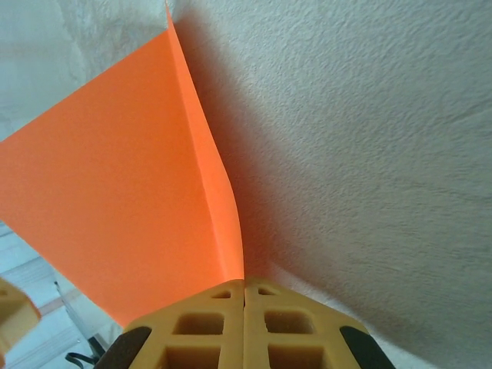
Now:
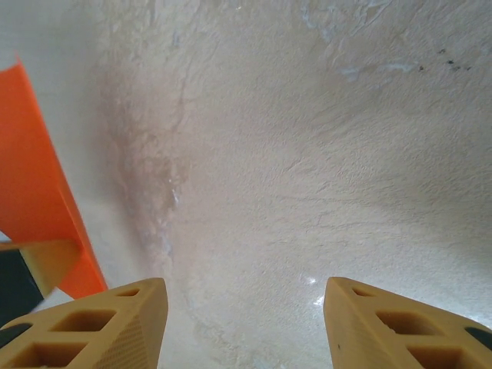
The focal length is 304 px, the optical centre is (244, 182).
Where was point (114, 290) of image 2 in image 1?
on the gripper
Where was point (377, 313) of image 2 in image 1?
on the gripper
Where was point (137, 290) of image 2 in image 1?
on the gripper
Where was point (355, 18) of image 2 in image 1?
out of view
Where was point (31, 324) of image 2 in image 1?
on the gripper
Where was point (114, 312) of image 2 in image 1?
on the gripper
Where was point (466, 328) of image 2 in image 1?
on the gripper
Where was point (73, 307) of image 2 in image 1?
on the gripper
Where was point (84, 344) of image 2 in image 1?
on the gripper
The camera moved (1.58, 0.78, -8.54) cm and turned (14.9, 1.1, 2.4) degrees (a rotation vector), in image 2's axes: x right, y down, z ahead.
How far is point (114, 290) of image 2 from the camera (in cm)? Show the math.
In image 1: it moves with the camera, so can't triangulate
Depth by eye ≈ 8.1 cm
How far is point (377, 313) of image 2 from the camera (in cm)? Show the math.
In image 1: it moves with the camera, so can't triangulate
Depth by eye ≈ 7.0 cm
